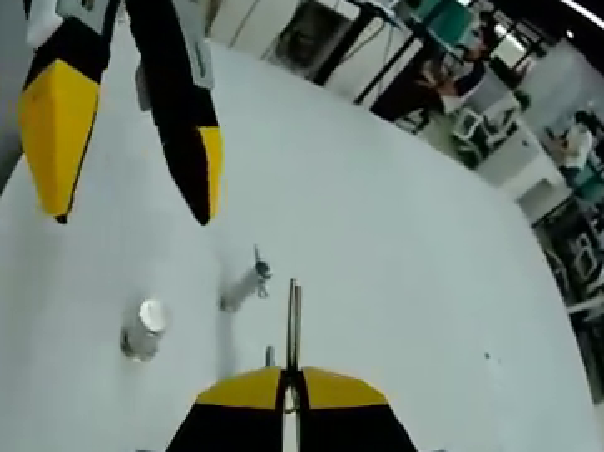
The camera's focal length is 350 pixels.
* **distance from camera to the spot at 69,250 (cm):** 22.0
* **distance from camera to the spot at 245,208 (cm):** 34.4
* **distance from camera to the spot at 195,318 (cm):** 25.1
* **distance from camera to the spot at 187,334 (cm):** 24.0
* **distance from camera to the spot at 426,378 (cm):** 34.8
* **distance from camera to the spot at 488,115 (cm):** 254.2
